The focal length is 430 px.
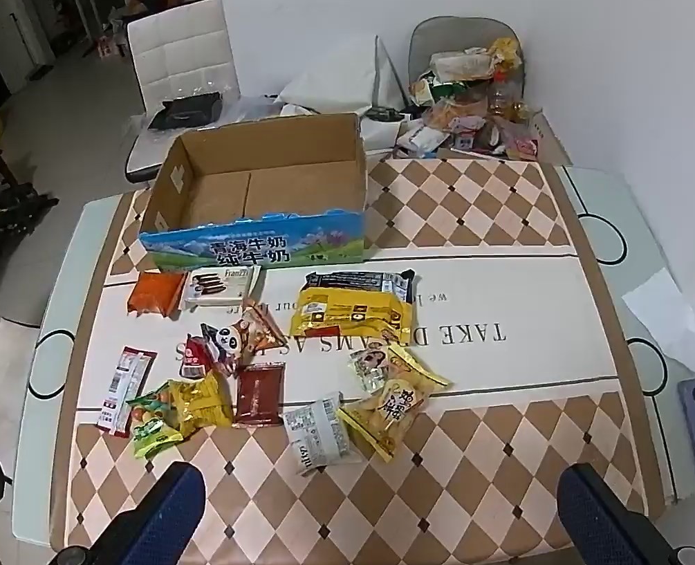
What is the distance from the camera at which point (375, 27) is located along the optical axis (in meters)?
0.931

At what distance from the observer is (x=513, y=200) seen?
0.558 meters

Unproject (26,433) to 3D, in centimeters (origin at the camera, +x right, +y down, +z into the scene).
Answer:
(-40.7, 16.8, 40.4)

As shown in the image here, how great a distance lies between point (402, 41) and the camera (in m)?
0.959

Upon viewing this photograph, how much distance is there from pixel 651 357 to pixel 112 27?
357.6cm

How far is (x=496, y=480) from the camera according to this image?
0.353 metres

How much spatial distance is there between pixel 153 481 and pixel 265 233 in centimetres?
28.1

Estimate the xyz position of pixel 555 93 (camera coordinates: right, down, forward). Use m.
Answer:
(0.443, -0.433, 0.810)

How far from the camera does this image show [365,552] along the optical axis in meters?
0.323

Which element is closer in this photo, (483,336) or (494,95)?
(483,336)

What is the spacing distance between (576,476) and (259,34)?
1.134 meters

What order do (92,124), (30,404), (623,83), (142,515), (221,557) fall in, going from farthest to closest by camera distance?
1. (92,124)
2. (623,83)
3. (30,404)
4. (221,557)
5. (142,515)

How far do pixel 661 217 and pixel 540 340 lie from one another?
29.7 cm

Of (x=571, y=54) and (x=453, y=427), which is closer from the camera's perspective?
(x=453, y=427)

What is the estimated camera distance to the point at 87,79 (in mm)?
2434

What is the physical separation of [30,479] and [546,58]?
1193 millimetres

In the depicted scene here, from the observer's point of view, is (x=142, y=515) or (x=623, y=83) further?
(x=623, y=83)

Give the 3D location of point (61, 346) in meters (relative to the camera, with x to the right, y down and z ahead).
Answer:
(-0.373, 0.068, 0.469)

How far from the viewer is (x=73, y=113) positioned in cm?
216.5

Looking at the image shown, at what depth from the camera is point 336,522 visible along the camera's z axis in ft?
1.121

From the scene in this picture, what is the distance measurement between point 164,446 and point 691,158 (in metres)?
0.711

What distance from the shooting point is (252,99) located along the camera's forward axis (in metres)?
1.058

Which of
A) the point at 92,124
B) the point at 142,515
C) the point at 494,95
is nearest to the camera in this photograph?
the point at 142,515
